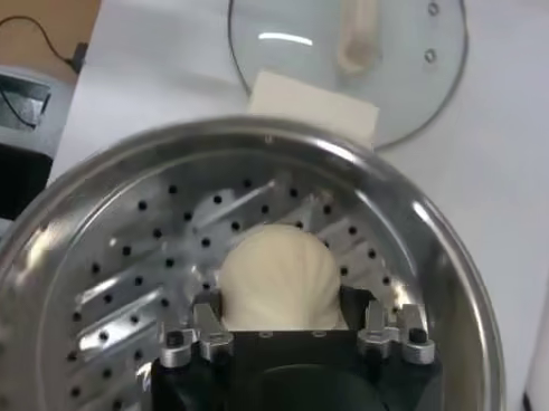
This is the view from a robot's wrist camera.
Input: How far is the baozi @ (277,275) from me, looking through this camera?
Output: 21.9 cm, roughly.
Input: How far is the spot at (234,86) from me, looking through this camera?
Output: 42.1 cm, roughly.
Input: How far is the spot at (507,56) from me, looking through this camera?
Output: 44.3 cm, roughly.
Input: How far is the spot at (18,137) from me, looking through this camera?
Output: 87.4 cm, roughly.
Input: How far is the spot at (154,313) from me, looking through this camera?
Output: 26.0 cm, roughly.
